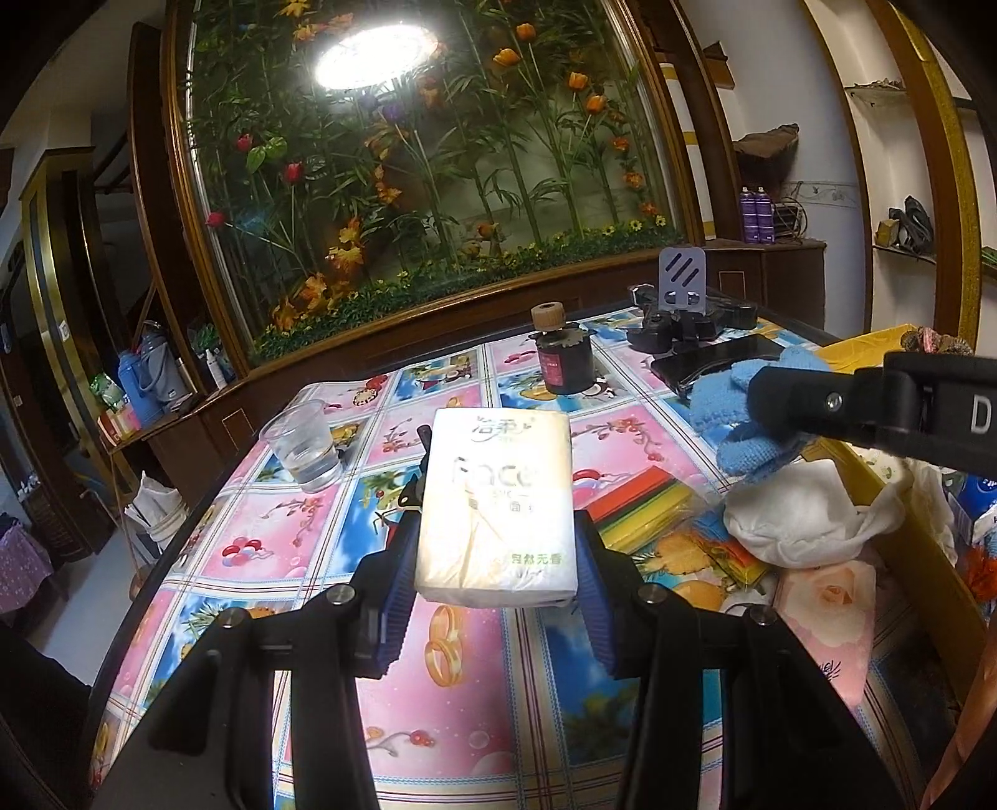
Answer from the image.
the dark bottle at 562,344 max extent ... 97 mm.
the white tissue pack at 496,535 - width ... 46 mm.
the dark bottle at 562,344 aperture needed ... 57 mm.
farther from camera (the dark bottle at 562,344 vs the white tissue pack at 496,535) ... The dark bottle.
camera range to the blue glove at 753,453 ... 112 mm.
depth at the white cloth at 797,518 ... 130 mm.
